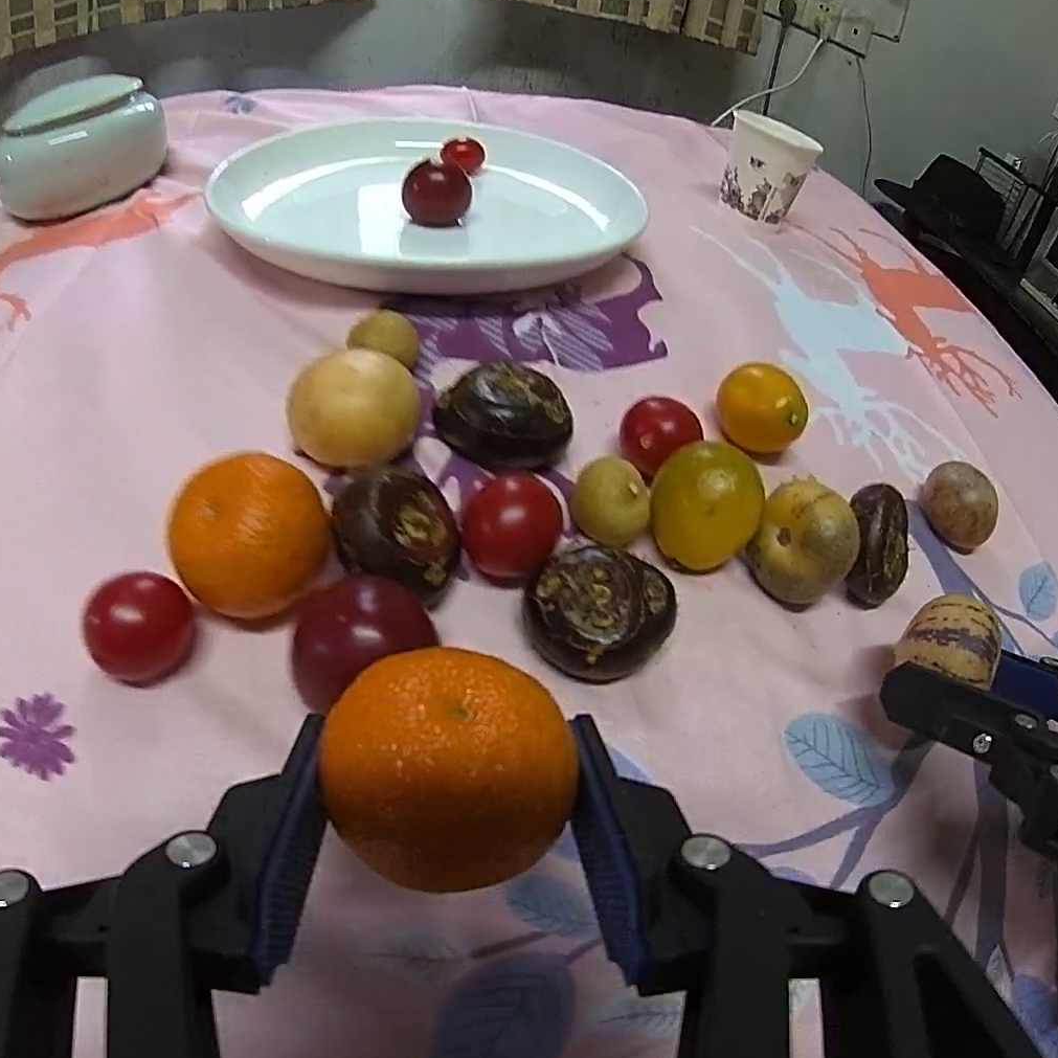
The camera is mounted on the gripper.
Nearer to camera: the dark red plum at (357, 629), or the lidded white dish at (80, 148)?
The dark red plum is closest.
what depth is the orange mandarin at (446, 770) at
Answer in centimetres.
9.4 centimetres or so.
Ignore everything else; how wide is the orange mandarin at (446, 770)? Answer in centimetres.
Maybe 4.3 centimetres.
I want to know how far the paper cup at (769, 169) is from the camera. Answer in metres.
Looks like 0.353 metres.
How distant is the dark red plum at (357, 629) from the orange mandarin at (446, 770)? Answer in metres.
My estimate is 0.060 metres.
